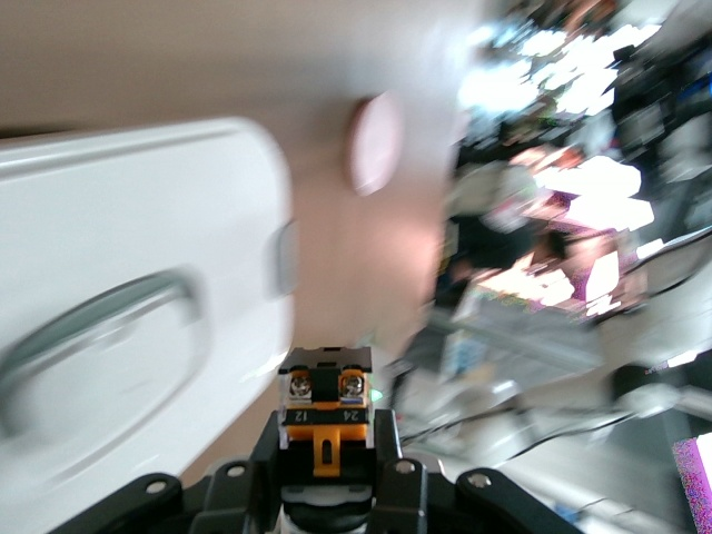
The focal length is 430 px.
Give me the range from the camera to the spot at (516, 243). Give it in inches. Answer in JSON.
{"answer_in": 91.0}
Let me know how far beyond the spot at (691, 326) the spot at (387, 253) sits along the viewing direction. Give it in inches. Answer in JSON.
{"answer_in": 20.5}
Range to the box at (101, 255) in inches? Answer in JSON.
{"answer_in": 8.4}
